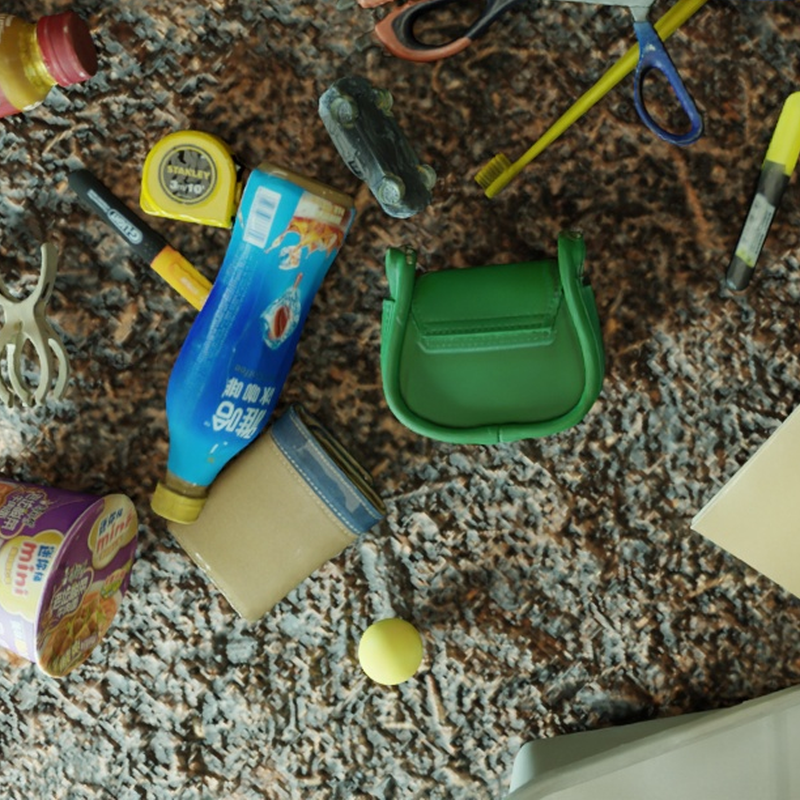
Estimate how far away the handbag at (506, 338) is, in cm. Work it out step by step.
Edge pixels: (380, 339), (602, 339)
Real size ≈ 13.1 cm
Size in pixels = 602 − 380 = 222 px
Focal length ≈ 1200 px
Depth = focal length × real size / size in pixels = 1200 × 13.1 / 222 = 70.8 cm
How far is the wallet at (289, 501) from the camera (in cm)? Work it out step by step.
Edge pixels: (208, 577), (352, 455)
Real size ≈ 11.7 cm
Size in pixels = √((352 − 208)² + (577 − 455)²) = 189 px
Depth = focal length × real size / size in pixels = 1200 × 11.7 / 189 = 74.3 cm
